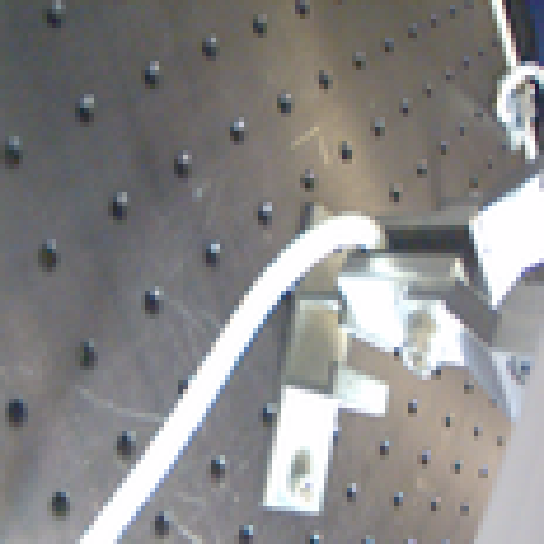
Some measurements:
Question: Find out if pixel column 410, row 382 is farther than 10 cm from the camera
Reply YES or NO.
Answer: YES

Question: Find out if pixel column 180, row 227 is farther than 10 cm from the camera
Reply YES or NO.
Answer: YES

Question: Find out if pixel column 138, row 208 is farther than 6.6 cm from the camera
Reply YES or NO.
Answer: YES

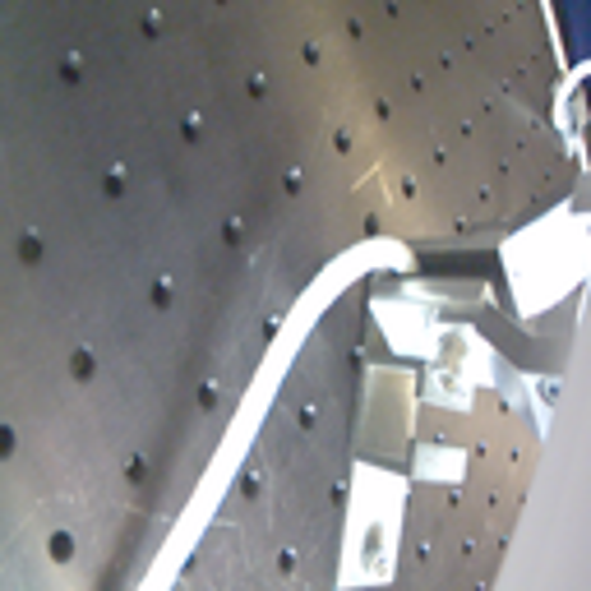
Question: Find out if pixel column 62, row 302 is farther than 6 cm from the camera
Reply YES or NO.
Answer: YES

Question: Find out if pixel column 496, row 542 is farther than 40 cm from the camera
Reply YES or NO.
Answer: NO

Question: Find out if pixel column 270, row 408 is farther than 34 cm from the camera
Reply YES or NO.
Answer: NO

